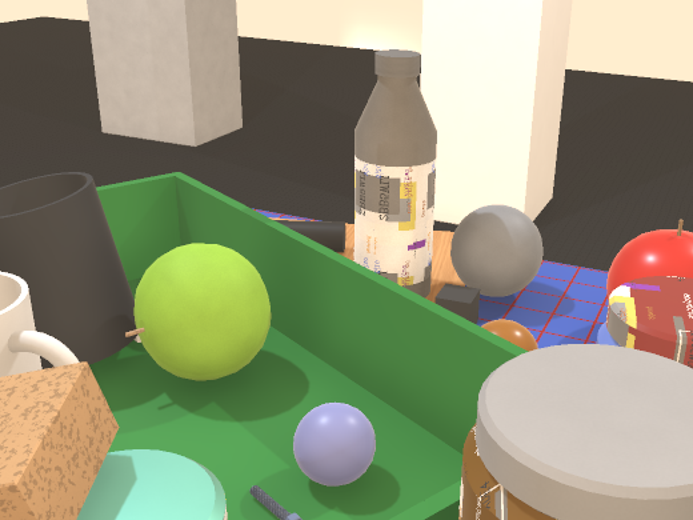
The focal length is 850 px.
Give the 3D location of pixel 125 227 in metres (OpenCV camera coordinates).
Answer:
(-0.157, -0.023, 0.623)

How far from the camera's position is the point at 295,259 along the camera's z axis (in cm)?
52.6

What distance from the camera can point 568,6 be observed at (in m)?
2.440

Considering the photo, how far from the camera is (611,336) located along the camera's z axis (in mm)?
366

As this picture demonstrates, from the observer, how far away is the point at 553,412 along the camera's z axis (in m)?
0.229

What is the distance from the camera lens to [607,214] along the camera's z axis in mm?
2586

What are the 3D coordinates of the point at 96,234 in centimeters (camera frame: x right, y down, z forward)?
(-14.2, -1.5, 49.9)

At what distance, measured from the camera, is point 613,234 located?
2430 mm

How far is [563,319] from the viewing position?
587 millimetres

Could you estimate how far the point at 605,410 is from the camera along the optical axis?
230mm

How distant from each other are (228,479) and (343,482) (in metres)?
0.059

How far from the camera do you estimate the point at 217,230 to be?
1.967 feet

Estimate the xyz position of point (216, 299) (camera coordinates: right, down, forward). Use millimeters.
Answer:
(-70, 21, 467)

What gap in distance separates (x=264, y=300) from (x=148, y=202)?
180 millimetres

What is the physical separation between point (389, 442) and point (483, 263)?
17.9 centimetres
